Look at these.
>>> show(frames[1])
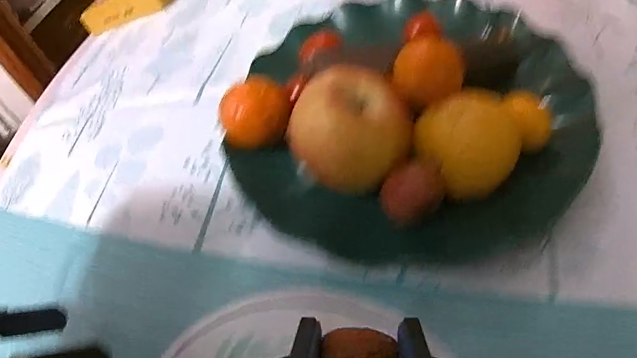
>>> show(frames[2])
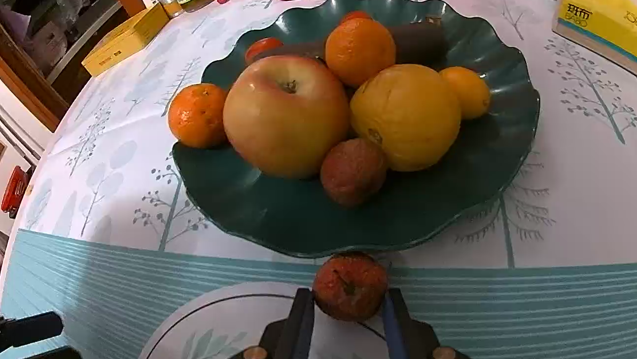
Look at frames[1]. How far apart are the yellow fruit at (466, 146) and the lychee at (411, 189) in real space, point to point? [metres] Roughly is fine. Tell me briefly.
About 0.03 metres, straight-line.
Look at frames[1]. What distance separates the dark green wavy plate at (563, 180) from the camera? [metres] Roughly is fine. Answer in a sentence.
It's 0.18 metres away.
